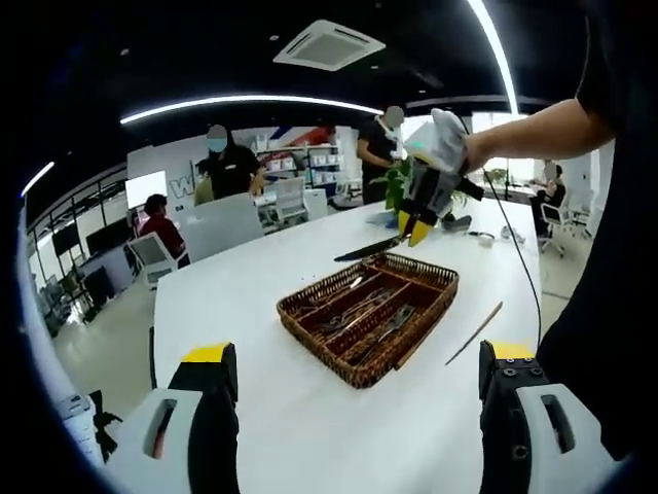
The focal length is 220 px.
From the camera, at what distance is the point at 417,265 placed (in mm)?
555

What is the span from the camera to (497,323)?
0.363 meters

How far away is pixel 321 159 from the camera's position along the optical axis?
5.311 m

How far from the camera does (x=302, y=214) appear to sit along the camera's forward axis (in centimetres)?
301.2

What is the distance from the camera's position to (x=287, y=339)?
40.2 cm

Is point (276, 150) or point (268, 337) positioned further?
point (276, 150)

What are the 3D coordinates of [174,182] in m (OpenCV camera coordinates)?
(-4.013, -1.614, 3.528)

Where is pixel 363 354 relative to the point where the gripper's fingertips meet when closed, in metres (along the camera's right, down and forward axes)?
(0.025, 0.124, 0.225)

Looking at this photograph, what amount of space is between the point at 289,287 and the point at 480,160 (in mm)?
549

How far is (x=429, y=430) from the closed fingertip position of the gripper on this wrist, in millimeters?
226

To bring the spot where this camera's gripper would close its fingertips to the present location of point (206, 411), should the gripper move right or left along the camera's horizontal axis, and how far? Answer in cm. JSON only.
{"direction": "left", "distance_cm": 5.0}

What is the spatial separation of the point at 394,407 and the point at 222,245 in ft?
3.505

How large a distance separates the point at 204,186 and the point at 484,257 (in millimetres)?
2367

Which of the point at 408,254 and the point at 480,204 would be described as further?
the point at 480,204

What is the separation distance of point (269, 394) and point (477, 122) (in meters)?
5.918

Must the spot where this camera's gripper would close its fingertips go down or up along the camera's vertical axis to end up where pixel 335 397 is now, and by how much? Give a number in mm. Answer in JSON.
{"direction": "down", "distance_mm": 165}

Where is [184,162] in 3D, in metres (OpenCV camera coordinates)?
(-3.802, -2.094, 3.557)

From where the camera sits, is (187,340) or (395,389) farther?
(187,340)

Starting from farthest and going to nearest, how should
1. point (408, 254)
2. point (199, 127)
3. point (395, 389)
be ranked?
point (199, 127) → point (408, 254) → point (395, 389)

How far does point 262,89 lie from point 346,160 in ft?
10.766

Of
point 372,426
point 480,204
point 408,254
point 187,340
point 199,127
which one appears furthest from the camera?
point 199,127

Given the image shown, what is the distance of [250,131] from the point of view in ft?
14.118

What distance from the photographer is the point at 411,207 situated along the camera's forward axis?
1.044 ft

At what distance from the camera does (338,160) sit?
218.60 inches

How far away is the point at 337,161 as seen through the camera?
5547 mm

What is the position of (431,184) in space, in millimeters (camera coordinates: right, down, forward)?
(122, -104, 302)

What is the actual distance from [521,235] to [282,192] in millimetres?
2653
